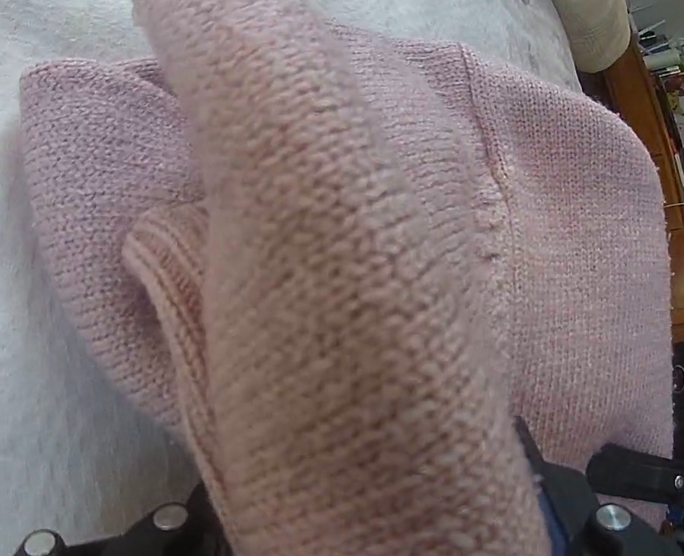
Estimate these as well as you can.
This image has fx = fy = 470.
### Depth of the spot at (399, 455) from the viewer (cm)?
About 6 centimetres.

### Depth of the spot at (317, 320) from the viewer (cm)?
About 7 centimetres.

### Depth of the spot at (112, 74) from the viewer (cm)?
About 9 centimetres.

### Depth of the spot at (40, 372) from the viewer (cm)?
About 8 centimetres.

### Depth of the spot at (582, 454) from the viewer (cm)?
About 14 centimetres.

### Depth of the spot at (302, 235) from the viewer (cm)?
About 7 centimetres.

